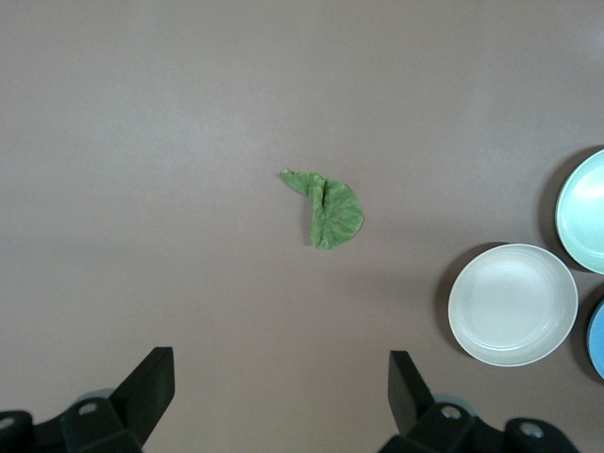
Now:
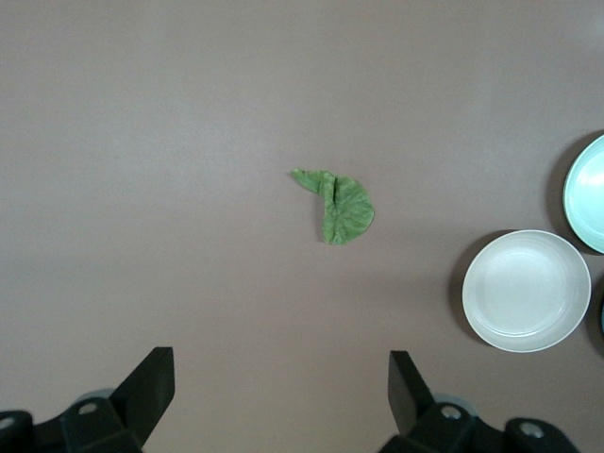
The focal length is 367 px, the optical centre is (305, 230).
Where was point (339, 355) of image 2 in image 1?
[321, 360]
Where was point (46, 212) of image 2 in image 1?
[26, 202]
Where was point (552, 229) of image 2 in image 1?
[543, 244]
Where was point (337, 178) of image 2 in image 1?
[327, 182]
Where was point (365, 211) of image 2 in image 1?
[354, 217]
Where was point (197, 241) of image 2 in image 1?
[181, 238]
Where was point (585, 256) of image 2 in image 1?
[574, 272]
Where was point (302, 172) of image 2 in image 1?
[291, 173]
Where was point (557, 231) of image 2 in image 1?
[547, 246]
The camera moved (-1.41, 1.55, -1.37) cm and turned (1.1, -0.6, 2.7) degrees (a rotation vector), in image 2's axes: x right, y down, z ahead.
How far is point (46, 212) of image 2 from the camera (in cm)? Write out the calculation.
In image 1: (26, 202)
Lens distortion: small
Without the rotation = (26, 202) rotated by (-1.1, 0.6, -2.7) degrees = (31, 222)
Shift in x = 31 - 46 = -15 px
Pixels from centre = 31 - 305 = -274 px
Depth = (focal length * move right - pixels from centre * move ahead) / shift = (367 * (-1.41) - (-274) * (-1.37)) / (-15) = (-517.47 - 375.38) / (-15) = -892.85 / (-15) = 59.5 cm
